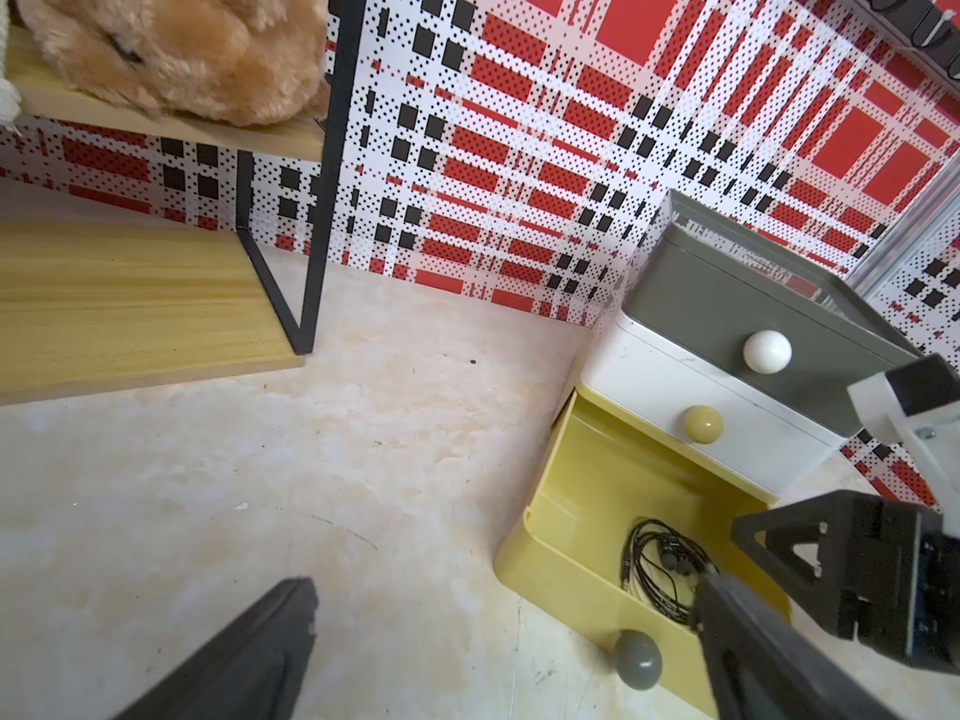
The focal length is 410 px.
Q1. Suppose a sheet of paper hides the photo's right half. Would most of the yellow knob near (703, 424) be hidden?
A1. Yes

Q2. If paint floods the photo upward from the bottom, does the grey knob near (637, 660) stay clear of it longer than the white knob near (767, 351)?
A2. No

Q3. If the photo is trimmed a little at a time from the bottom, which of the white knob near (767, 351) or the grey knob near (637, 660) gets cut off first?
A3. The grey knob

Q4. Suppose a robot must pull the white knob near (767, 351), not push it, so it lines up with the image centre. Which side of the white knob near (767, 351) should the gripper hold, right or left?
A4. Left

